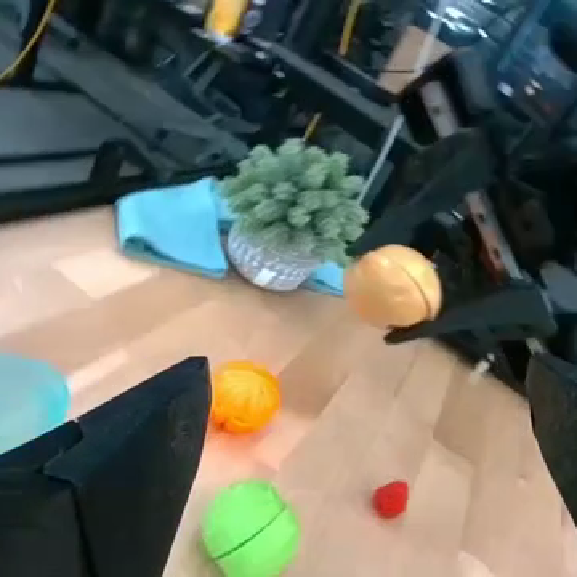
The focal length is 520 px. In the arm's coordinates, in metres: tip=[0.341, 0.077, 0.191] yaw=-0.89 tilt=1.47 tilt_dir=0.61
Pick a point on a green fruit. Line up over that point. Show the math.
Green fruit: pixel (249, 529)
Spot straight below the gripper: below the picture
Error right in the picture ≈ 0.048 m
Error up in the picture ≈ 0.089 m
Picture right, in the arm's axes = (cos(yaw), sin(yaw)) = (cos(-0.89), sin(-0.89)) = (0.629, -0.777)
Picture up, in the arm's axes = (-sin(yaw), cos(yaw)) = (0.777, 0.629)
Move = error right · picture right + error up · picture up = 0.048 · (0.629, -0.777) + 0.089 · (0.777, 0.629) = (0.099, 0.019) m
Goal = tip + move = (0.341, 0.077) + (0.099, 0.019) = (0.440, 0.096) m
Length of the move = √(0.099² + 0.019²) = 0.101 m
Lined up already (within 0.02 m)? 0.101 ≥ 0.02, so no
